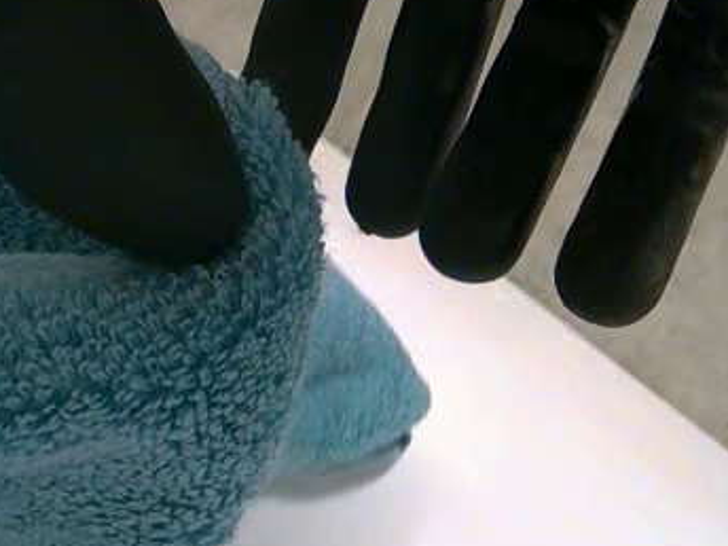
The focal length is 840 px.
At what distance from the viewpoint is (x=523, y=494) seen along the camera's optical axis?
0.397 m

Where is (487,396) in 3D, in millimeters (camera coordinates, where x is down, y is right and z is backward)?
(70, 69, -467)

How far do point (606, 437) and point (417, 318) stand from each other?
0.471 feet

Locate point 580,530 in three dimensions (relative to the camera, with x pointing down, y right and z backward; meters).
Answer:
(0.124, 0.104, -0.399)

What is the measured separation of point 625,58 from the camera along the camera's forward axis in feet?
2.121

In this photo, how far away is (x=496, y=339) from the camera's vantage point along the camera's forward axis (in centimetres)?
56.3

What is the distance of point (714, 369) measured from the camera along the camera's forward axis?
660 millimetres

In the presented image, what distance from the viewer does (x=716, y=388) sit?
66.2 cm

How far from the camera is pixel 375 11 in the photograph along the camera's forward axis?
712mm

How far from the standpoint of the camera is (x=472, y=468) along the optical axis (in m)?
0.388

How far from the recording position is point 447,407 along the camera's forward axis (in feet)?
1.398

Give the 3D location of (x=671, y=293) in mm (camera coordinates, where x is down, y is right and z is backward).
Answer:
(16, 244, -663)

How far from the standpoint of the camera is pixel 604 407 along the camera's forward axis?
0.575 metres
